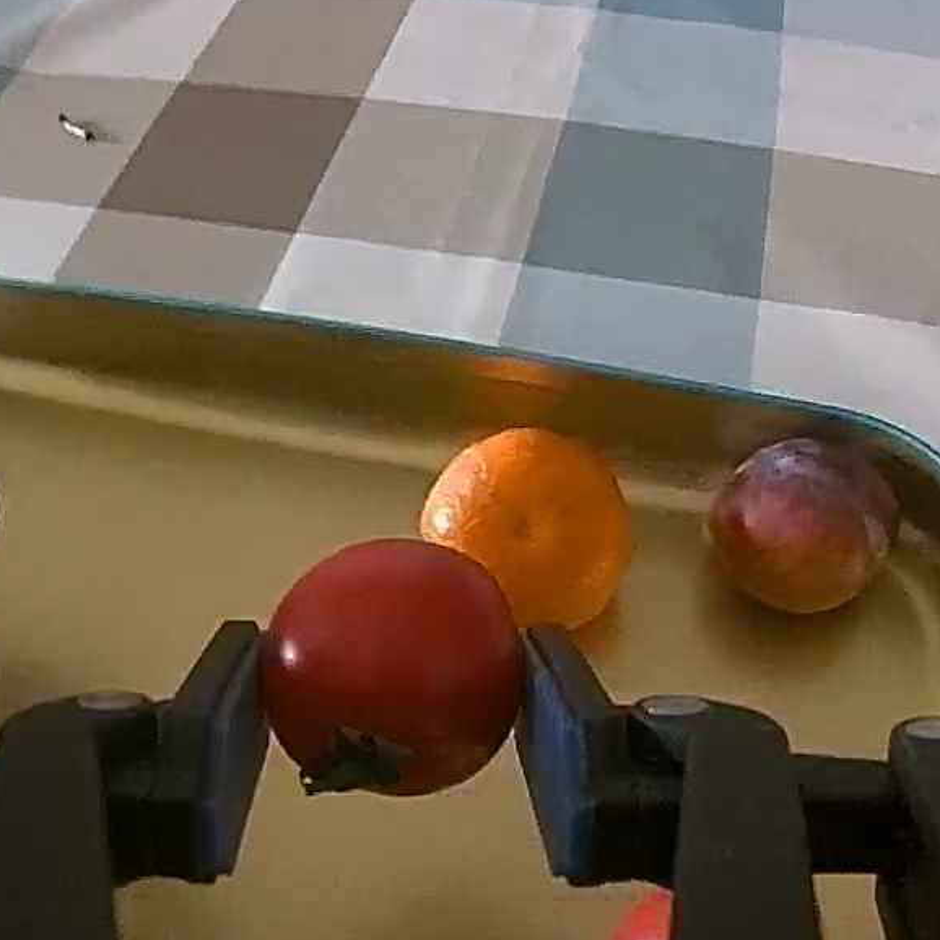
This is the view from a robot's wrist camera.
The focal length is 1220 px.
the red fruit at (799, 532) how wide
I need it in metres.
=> 0.036 m
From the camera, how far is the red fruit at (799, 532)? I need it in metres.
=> 0.227 m
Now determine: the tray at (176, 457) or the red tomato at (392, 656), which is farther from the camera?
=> The tray
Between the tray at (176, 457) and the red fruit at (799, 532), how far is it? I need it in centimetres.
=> 14.2 cm
